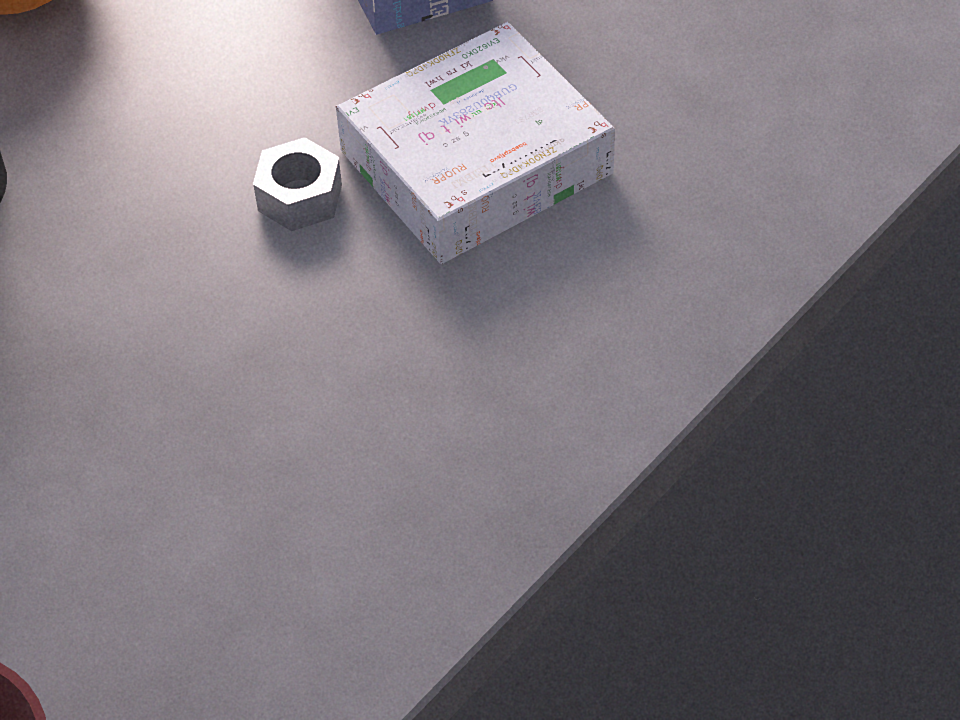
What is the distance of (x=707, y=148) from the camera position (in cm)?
86.3

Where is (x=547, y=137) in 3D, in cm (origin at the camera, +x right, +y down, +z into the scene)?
(2.7, -9.0, 83.1)

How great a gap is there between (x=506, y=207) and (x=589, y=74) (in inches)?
3.83

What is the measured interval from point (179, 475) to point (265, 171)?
0.463ft

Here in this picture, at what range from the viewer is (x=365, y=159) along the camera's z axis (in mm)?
845

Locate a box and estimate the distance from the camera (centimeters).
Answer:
(475, 141), 83.0 centimeters

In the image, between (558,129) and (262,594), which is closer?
(262,594)

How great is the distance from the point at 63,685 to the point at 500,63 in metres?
0.316

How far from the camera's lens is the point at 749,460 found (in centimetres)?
173.8

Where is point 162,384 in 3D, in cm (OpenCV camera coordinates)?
(-12.3, 0.9, 79.5)

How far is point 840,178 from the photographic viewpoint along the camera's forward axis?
0.851 metres

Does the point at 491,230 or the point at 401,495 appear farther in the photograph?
the point at 491,230

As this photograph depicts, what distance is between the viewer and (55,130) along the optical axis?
880 mm

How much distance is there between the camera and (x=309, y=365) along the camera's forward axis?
0.799m

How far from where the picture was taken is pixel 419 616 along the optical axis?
2.394ft

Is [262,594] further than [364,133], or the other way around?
[364,133]

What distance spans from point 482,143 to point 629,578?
890 millimetres

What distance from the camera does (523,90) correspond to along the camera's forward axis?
0.847 metres
